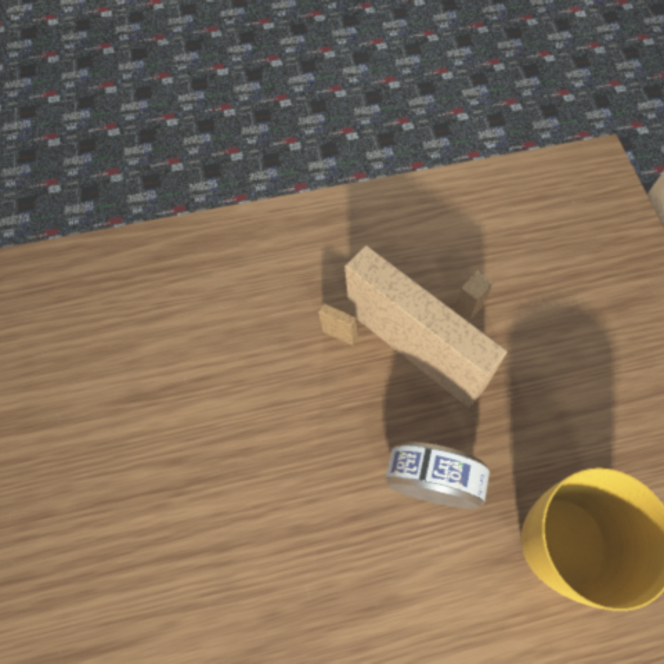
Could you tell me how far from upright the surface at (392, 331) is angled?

0°

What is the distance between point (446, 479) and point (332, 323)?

18.8 cm

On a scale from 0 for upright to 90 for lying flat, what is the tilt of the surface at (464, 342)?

90°

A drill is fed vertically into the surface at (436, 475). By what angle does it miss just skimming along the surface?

86°

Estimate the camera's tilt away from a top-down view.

23°

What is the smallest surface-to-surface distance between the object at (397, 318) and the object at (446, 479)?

6.0 cm

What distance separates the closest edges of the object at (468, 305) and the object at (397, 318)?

4.6 cm

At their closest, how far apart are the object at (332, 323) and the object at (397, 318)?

1.5 cm

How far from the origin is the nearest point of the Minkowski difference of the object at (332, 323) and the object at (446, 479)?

11.8 cm

